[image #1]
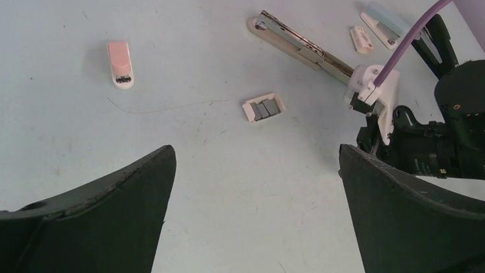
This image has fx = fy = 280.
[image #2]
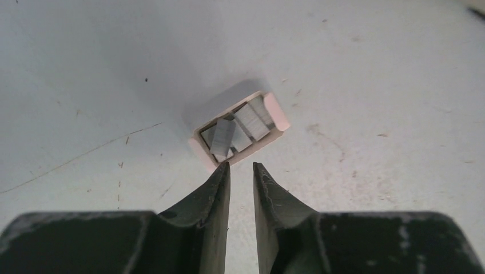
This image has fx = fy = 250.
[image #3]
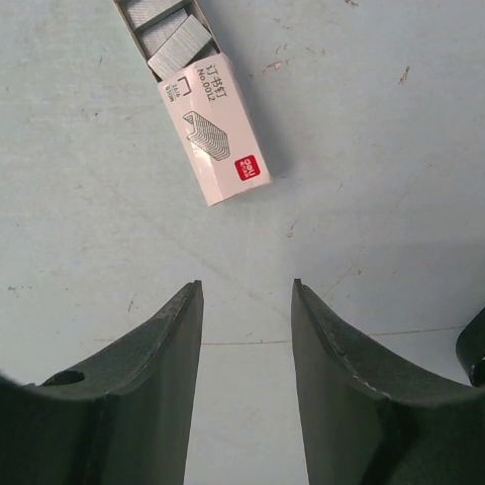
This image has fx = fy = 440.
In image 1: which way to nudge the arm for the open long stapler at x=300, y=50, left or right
Right
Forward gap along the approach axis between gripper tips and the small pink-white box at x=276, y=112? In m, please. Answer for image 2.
0.039 m
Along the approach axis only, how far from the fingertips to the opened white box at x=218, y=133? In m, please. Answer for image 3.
0.060 m
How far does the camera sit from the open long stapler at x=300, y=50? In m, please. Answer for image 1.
0.501 m
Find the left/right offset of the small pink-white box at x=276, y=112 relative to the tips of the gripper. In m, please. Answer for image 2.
Right: 0.024 m
